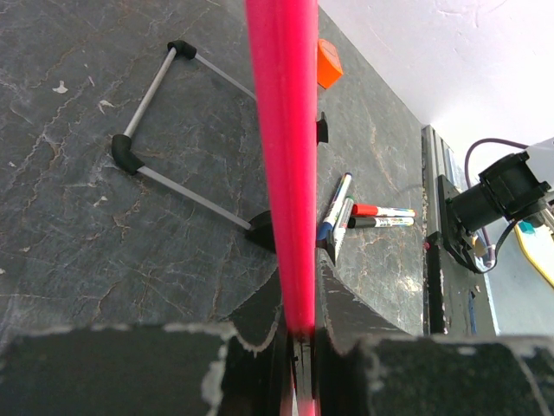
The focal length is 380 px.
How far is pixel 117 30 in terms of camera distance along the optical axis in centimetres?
29.2

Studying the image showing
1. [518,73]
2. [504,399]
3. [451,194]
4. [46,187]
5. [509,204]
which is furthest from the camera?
[518,73]

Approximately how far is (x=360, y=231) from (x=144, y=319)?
0.24 metres

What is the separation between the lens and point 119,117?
9.91 inches

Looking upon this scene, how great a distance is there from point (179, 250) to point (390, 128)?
48.5cm

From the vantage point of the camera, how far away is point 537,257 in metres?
0.80

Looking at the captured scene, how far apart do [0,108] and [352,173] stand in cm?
32.5

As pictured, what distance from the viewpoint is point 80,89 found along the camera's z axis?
24.2 centimetres

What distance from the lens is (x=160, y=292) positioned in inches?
8.16

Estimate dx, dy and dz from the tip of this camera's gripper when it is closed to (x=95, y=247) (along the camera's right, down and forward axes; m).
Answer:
(-0.102, 0.001, 0.049)

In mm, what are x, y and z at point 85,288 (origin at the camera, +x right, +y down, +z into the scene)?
(-90, 38, 184)

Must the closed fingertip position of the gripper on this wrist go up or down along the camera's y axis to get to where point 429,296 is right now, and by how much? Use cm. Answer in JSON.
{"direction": "down", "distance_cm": 8.4}

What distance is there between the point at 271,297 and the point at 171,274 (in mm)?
133

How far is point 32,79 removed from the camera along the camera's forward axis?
0.22 metres

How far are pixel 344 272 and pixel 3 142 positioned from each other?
0.25 m

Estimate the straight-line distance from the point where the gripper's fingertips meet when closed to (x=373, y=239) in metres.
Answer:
0.25

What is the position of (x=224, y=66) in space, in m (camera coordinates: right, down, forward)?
(-0.050, -0.136, 0.367)

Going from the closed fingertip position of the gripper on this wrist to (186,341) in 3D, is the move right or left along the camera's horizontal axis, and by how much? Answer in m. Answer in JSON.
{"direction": "left", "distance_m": 0.019}

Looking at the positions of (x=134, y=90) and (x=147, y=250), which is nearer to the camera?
(x=147, y=250)

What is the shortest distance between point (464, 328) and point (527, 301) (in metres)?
0.32

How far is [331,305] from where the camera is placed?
0.09 meters

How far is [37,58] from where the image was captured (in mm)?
234

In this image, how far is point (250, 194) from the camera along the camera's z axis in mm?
296

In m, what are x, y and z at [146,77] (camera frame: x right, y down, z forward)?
(-0.096, -0.097, 0.288)

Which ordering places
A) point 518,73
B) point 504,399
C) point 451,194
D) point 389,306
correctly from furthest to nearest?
point 518,73 > point 451,194 > point 389,306 > point 504,399

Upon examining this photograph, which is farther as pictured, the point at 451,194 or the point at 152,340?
the point at 451,194

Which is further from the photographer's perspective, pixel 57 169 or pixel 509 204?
pixel 509 204
